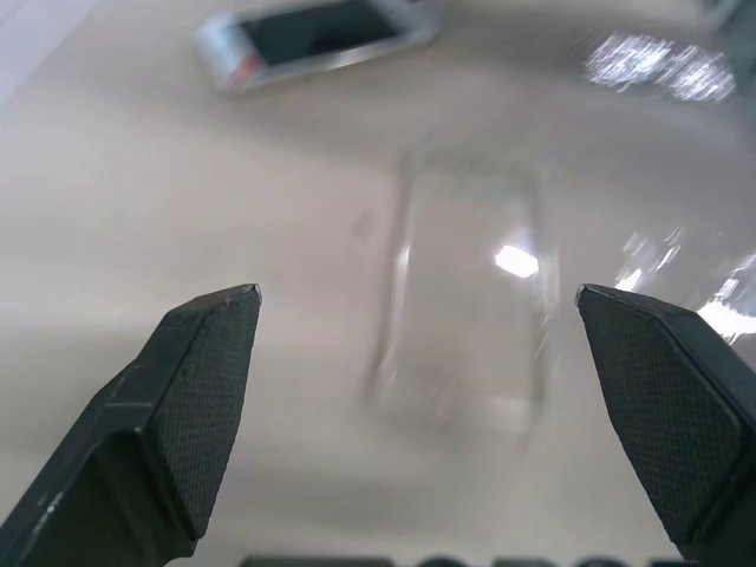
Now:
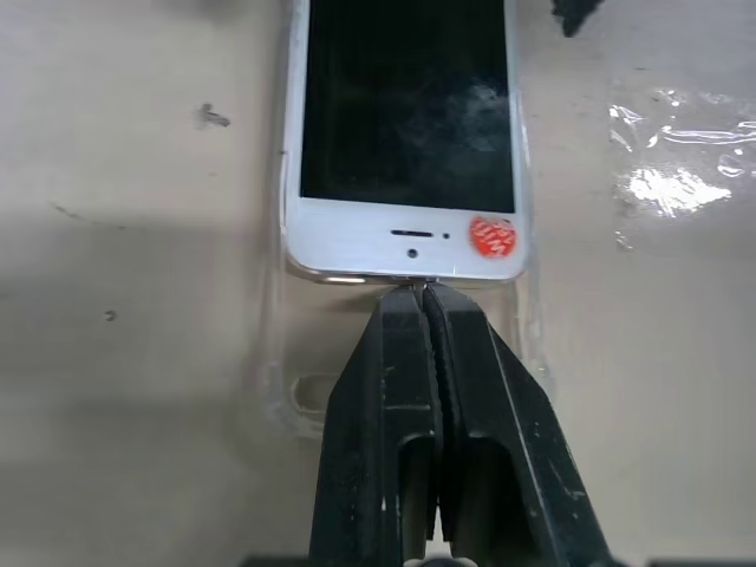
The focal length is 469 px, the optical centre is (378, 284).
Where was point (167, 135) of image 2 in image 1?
[347, 212]
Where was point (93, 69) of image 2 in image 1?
[310, 173]
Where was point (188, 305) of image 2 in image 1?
[351, 306]
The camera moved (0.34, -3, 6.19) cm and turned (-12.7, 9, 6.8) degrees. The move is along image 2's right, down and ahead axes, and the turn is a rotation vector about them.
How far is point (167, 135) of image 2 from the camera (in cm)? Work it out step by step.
Match in image 1: (347, 212)
Lens distortion: small
Corrected for the turn = (347, 212) rotated by (12.7, -9, -6.8) degrees = (251, 106)
Shift in x = 251 - 167 = 84 px
Pixels from centre = 251 - 378 = -127 px
Depth = (focal length * move right - pixels from centre * move ahead) / shift = (469 * 0.34 - (-127) * 6.19) / 84 = (159.46 - (-786.13)) / 84 = 945.59 / 84 = 11.3 cm
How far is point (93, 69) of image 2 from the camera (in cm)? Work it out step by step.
Match in image 1: (310, 173)
Lens distortion: small
Corrected for the turn = (310, 173) rotated by (12.7, -9, -6.8) degrees = (202, 63)
Shift in x = 202 - 93 = 109 px
Pixels from centre = 202 - 378 = -176 px
Depth = (focal length * move right - pixels from centre * move ahead) / shift = (469 * 0.34 - (-176) * 6.19) / 109 = (159.46 - (-1089.44)) / 109 = 1248.9 / 109 = 11.5 cm
